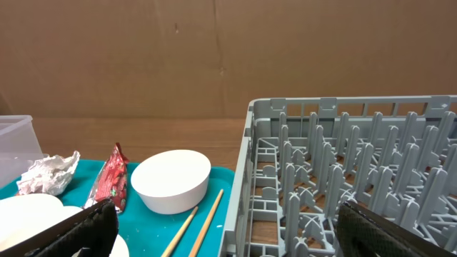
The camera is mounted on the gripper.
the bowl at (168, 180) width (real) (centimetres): 11.1
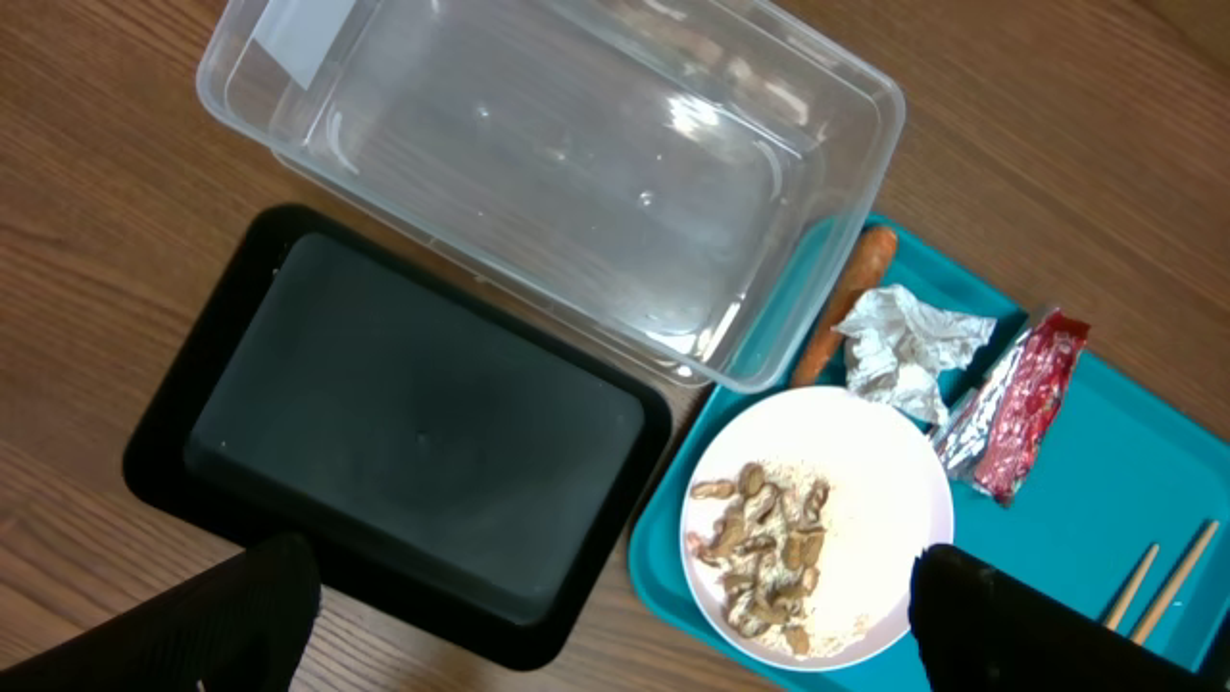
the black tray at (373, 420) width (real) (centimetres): 19.5
